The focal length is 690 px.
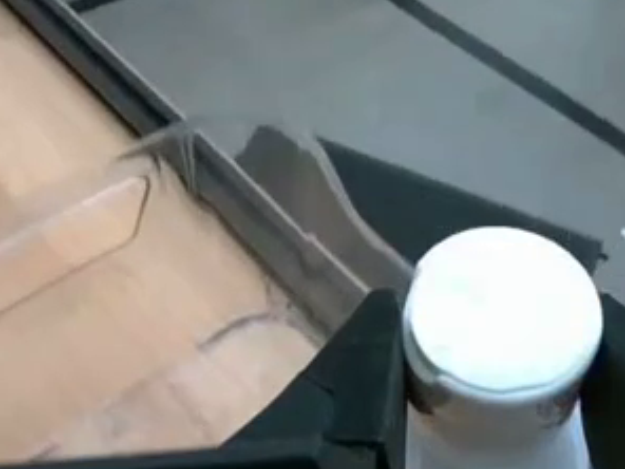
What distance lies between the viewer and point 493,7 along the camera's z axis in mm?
1910

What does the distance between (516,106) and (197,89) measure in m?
0.778

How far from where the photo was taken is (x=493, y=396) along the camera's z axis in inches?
3.11

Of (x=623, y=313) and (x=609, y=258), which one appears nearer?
(x=623, y=313)

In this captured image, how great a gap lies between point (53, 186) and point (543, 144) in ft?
4.504

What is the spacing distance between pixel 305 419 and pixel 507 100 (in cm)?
169.2

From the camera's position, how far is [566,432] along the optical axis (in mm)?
91

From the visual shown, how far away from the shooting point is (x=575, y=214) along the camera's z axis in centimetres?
141.0

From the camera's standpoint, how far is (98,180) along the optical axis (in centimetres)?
36.7

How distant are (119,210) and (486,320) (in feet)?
0.963

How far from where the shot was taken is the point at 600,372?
3.17 inches

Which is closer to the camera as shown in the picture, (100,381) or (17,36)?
(100,381)

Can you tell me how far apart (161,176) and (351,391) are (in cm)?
30.8

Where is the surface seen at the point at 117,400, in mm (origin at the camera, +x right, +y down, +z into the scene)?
(-75, 65, 292)

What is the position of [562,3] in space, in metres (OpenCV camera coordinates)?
(0.743, -0.691, 1.914)

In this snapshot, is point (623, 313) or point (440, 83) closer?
point (623, 313)

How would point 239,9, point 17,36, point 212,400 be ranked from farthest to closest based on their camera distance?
point 239,9 > point 17,36 > point 212,400

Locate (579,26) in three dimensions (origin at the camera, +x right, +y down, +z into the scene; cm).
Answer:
(76.6, -60.0, 184.5)

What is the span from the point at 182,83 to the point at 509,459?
170.6 centimetres

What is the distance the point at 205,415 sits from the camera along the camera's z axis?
0.935ft

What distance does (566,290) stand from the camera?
8.5cm

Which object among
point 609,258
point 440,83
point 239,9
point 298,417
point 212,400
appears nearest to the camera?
point 298,417

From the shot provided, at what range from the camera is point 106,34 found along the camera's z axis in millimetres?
1853
